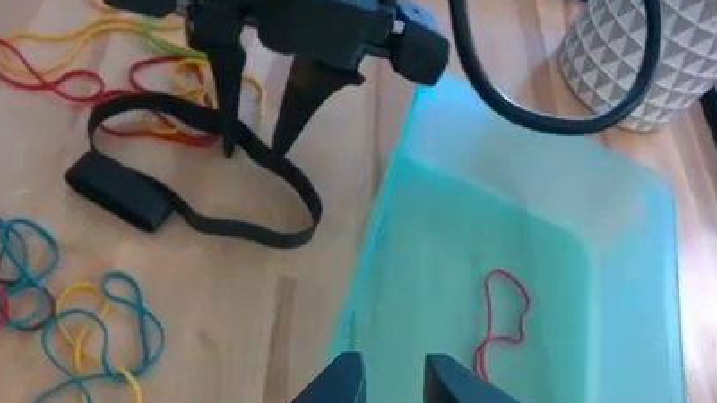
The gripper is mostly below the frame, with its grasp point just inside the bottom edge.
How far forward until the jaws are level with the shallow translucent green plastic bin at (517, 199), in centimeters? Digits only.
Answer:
32.6
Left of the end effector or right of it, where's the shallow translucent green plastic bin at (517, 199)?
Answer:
right
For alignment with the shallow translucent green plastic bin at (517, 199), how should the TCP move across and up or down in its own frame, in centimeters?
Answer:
10.9 to the right; 3.6 down
